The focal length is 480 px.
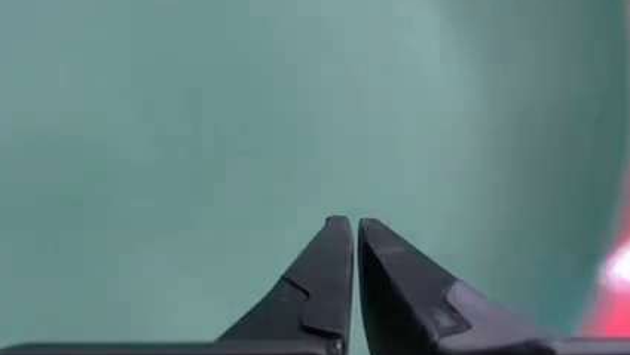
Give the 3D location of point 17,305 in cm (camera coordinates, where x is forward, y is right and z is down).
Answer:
(12.7, -7.8, 3.3)

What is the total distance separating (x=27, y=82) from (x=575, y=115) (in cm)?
17.8

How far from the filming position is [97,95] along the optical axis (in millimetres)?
126

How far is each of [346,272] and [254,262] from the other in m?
0.072

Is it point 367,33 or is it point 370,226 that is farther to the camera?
point 367,33

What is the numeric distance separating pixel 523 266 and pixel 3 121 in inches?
6.72

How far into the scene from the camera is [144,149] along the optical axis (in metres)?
0.132

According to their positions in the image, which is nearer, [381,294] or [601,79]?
[381,294]

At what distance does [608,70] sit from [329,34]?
112mm

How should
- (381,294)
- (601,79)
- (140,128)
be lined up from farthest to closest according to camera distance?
(601,79) > (140,128) > (381,294)

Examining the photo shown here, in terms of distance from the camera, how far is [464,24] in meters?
0.159

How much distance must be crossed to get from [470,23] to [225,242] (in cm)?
10.7

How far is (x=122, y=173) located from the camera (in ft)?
0.429

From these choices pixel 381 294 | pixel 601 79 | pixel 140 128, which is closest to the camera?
pixel 381 294

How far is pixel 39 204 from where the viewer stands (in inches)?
4.92

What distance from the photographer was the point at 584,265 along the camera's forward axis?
0.610 ft

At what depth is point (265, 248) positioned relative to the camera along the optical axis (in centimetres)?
14.7

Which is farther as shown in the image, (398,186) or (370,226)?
(398,186)

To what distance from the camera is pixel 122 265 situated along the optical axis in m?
0.134

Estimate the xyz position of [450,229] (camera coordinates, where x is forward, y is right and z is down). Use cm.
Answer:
(16.6, 4.7, 1.8)

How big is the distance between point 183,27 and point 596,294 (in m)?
0.180

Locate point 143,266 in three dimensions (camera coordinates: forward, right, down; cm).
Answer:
(13.6, -4.8, 2.5)

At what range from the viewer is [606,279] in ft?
0.622
